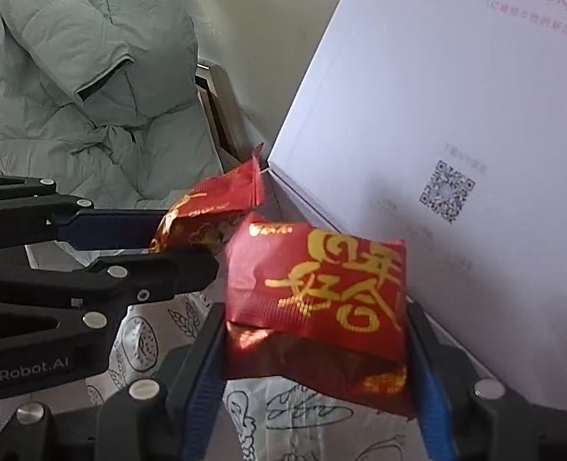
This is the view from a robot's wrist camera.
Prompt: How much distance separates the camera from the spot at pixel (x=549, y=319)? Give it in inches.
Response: 4.4 in

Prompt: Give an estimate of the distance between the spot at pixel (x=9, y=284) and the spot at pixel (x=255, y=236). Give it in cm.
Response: 7.8 cm

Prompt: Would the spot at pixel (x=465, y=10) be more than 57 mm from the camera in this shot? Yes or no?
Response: yes

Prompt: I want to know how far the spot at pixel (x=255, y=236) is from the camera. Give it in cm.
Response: 11.5 cm

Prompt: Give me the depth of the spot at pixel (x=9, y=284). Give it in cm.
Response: 10.1 cm

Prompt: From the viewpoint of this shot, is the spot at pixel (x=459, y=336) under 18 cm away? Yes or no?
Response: yes

